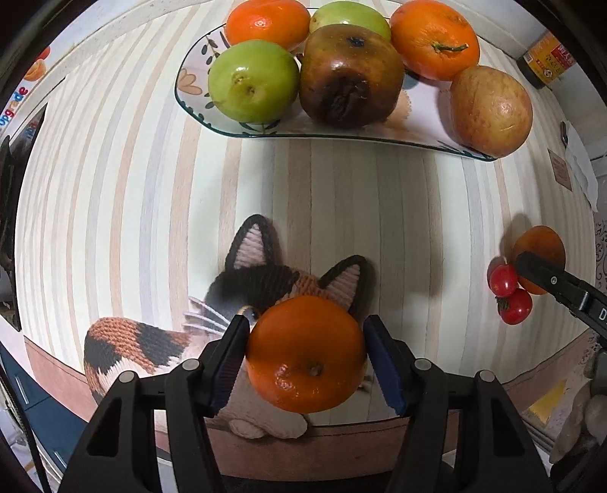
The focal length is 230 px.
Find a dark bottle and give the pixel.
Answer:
(546, 61)

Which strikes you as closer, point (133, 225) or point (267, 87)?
point (267, 87)

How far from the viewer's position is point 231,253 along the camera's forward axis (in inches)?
5.53

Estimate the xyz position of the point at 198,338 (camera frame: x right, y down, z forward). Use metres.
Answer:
(-0.072, 0.055, 0.139)

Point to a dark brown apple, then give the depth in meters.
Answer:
(350,75), 0.080 meters

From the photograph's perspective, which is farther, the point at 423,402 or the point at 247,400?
the point at 247,400

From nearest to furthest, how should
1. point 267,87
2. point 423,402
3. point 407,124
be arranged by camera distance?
point 423,402
point 267,87
point 407,124

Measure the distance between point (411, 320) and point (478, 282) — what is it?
0.221 ft

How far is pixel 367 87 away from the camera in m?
0.085

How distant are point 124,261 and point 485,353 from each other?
0.306m

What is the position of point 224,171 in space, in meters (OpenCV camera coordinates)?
(-0.053, -0.057, 0.141)

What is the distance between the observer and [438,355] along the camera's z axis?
0.468ft

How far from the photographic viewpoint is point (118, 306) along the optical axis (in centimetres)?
13.8

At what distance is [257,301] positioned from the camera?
14.0 centimetres

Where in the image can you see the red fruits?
[508,290]

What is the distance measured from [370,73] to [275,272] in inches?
4.82

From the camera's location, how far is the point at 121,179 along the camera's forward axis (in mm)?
139

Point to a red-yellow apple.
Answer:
[491, 109]

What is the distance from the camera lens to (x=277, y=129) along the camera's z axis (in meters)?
0.118

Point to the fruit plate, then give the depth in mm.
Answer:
(287,126), 121 mm

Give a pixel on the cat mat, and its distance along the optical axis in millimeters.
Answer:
(242, 303), 140 millimeters

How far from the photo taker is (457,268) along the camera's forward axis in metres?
0.144

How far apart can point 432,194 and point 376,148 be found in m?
0.051
